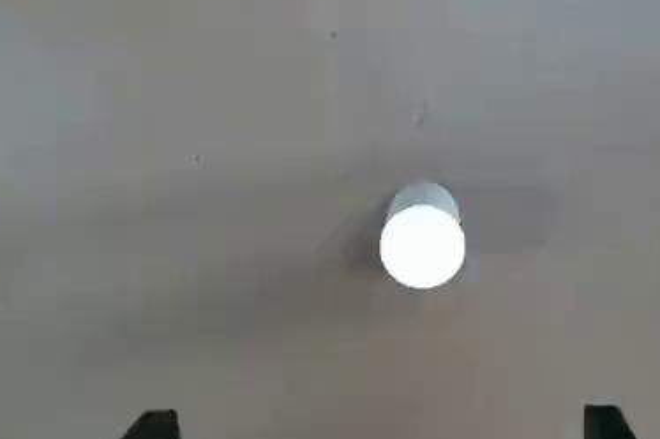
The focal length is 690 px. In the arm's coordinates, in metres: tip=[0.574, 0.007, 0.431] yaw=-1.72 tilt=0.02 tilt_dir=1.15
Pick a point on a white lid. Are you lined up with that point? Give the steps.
White lid: pixel (420, 238)
Going straight down, the gripper lands at: (423, 198)
Offset right in the image ≈ -0.002 m
Offset up in the image ≈ -0.022 m
Image right, in the arm's axes = (cos(yaw), sin(yaw)) = (cos(-1.72), sin(-1.72)) = (-0.149, -0.989)
Image up, in the arm's axes = (-sin(yaw), cos(yaw)) = (0.989, -0.149)
Move = offset right × image right + offset up × image up = -0.002 × (-0.149, -0.989) + (-0.022) × (0.989, -0.149) = (-0.021, 0.005) m
Goal = tip + move = (0.574, 0.007) + (-0.021, 0.005) = (0.553, 0.012) m
Distance to move = √((-0.021)² + 0.005²) = 0.022 m
Lined up (within 0.02 m)? 0.022 ≥ 0.02, so no
